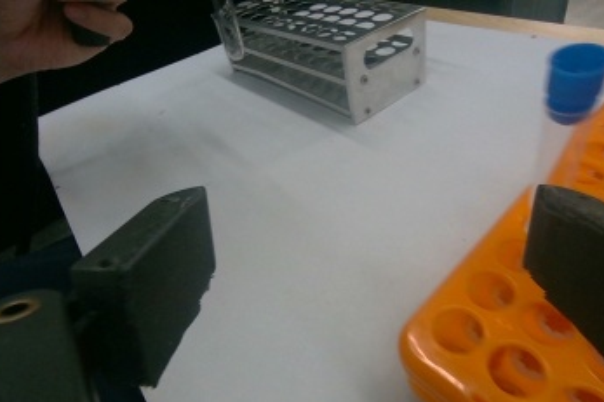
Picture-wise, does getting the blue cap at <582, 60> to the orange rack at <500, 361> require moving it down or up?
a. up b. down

b.

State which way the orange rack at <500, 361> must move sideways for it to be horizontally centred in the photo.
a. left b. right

a.

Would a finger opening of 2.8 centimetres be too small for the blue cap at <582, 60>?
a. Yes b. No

b.

